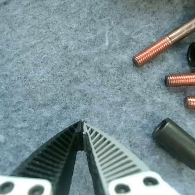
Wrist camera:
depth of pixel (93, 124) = 140 mm.
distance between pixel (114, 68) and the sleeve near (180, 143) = 71 mm.
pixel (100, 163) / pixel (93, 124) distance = 53 mm.
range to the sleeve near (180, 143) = 122 mm.
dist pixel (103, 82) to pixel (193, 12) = 90 mm.
